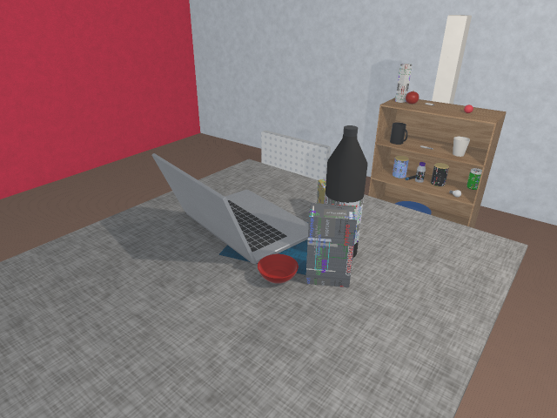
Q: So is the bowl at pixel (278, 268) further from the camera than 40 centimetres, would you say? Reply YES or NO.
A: YES
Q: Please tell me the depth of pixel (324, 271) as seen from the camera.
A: 85.5 centimetres
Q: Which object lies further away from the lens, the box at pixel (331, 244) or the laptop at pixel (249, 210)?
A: The laptop
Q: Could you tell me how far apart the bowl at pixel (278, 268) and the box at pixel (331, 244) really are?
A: 15.8 centimetres
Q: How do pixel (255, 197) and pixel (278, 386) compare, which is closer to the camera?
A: Pixel (278, 386)
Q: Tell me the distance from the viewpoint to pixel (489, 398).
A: 170.6 centimetres
